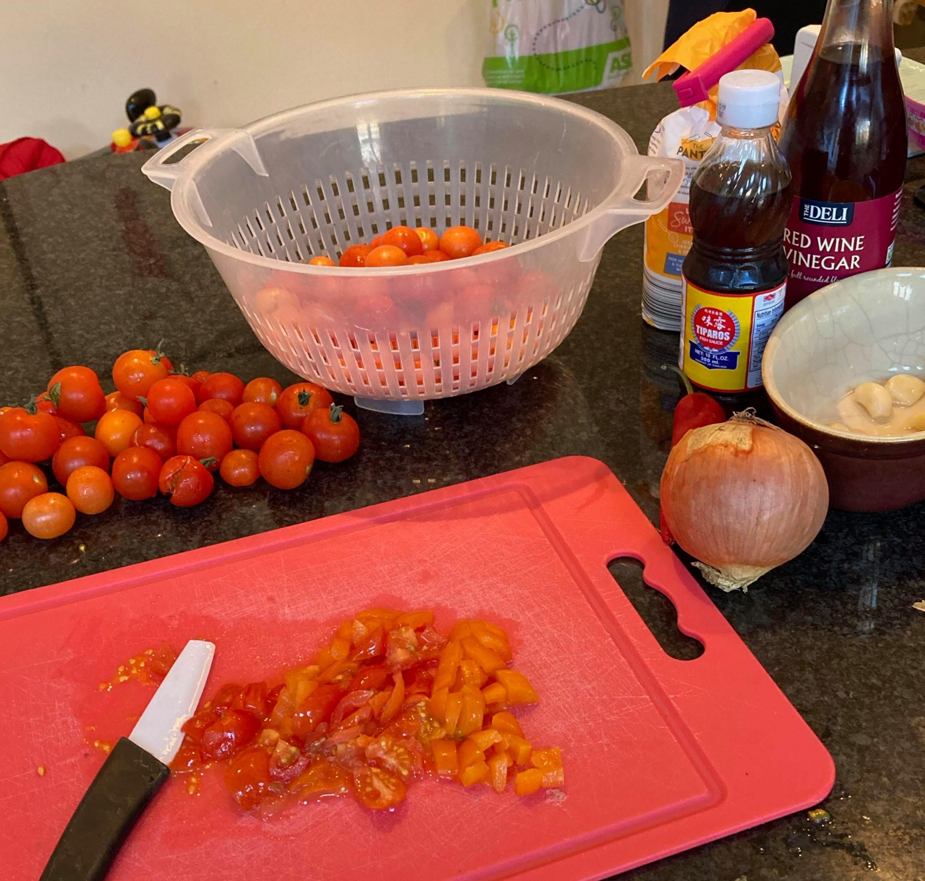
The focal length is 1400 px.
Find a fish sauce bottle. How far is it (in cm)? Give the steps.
Position in the image: (737, 240)
Endpoints: (721, 392), (754, 70)
Apparent span = √((754 − 721)² + (392 − 70)²) = 324 px
True span ≈ 16.5 cm
Depth = focal length × true span ÷ apparent span = 1400 × 16.5 ÷ 324 = 71.3 cm
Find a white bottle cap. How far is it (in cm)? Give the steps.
Position in the image: (748, 99)
Endpoints: (716, 114), (780, 84)
Apparent span = √((780 − 716)² + (114 − 84)²) = 71 px
True span ≈ 3.4 cm
Depth = focal length × true span ÷ apparent span = 1400 × 3.4 ÷ 71 = 67.0 cm
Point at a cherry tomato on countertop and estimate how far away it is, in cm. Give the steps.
Position in the image: (332, 433)
Endpoints: (311, 413), (352, 454)
Apparent span = √((352 − 311)² + (454 − 413)²) = 58 px
True span ≈ 3.3 cm
Depth = focal length × true span ÷ apparent span = 1400 × 3.3 ÷ 58 = 79.7 cm
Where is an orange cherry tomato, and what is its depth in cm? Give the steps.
Position in the image: (286, 459)
Endpoints: (276, 487), (297, 431)
Apparent span = √((297 − 276)² + (487 − 431)²) = 60 px
True span ≈ 3.3 cm
Depth = focal length × true span ÷ apparent span = 1400 × 3.3 ÷ 60 = 77.0 cm
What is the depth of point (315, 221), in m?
0.926
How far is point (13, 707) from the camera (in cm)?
67.9
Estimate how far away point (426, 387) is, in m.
0.788
